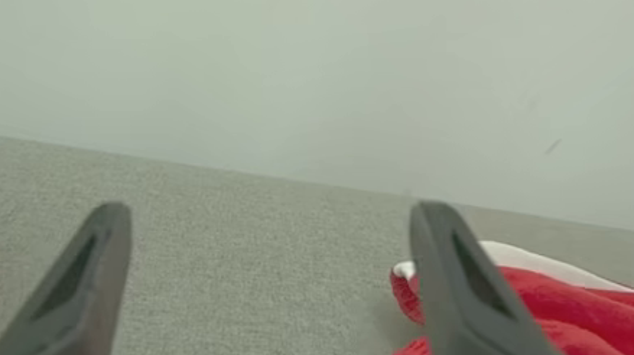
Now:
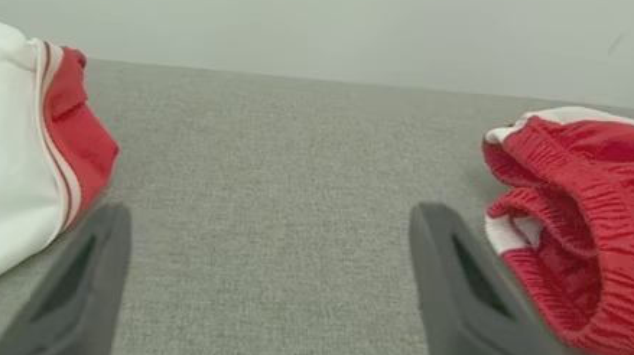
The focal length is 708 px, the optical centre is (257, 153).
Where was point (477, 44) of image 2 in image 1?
[412, 139]
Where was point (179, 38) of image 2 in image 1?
[103, 113]
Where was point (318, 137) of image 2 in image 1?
[228, 255]
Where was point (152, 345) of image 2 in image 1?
out of view
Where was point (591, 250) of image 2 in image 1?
out of view
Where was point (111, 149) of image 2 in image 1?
out of view
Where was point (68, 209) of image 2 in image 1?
out of view
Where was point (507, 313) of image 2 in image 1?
on the gripper
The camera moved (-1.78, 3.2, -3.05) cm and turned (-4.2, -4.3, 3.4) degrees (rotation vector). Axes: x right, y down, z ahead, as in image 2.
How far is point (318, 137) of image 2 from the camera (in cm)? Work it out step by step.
Match in image 1: (228, 255)
Lens distortion: small
Corrected for the turn = (228, 255) rotated by (4.2, 4.3, -3.4) degrees = (286, 202)
Parallax in y = 202 - 137 = 65 px
Pixels from centre = 202 - 153 = 49 px
Depth = (focal length * move down - pixels from centre * move ahead) / parallax = (708 * 3.2 - 49 * (-3.05)) / 65 = (2265.6 - (-149.45)) / 65 = 2415.05 / 65 = 37.2 cm
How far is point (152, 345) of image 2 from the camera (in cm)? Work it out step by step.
Match in image 1: out of view, so can't triangulate
Estimated depth ≈ 23.0 cm
